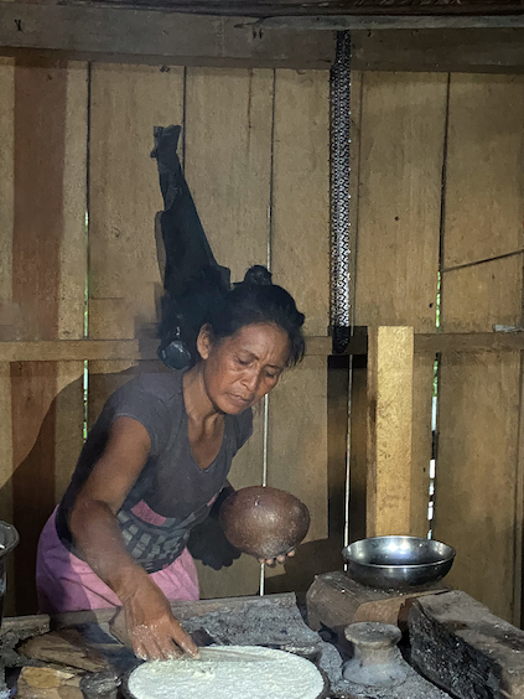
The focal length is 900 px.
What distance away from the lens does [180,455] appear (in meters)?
3.13

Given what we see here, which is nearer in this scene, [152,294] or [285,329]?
[285,329]

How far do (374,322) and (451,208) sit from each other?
0.65 m

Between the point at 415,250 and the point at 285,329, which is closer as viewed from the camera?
the point at 285,329

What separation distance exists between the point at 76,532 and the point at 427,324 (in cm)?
219

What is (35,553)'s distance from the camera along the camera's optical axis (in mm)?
3807

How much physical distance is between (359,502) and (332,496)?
5.0 inches

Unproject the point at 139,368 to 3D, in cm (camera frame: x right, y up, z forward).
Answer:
(-53, -8, 387)

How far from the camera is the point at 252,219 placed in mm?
4051

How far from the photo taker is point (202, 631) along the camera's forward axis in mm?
2651

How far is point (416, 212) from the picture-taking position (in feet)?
14.1

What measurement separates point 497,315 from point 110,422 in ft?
7.15

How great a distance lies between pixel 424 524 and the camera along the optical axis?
4375 mm

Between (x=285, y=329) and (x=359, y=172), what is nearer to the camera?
(x=285, y=329)

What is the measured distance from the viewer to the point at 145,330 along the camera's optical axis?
3.89 meters

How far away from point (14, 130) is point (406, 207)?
179cm

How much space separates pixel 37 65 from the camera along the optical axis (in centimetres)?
380

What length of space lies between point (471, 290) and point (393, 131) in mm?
816

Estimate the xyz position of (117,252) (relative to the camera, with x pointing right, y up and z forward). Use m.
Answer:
(-0.62, 0.41, 3.88)

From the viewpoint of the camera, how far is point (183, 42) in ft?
12.5

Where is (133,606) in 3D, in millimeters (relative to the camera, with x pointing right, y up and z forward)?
(-339, -679, 2322)
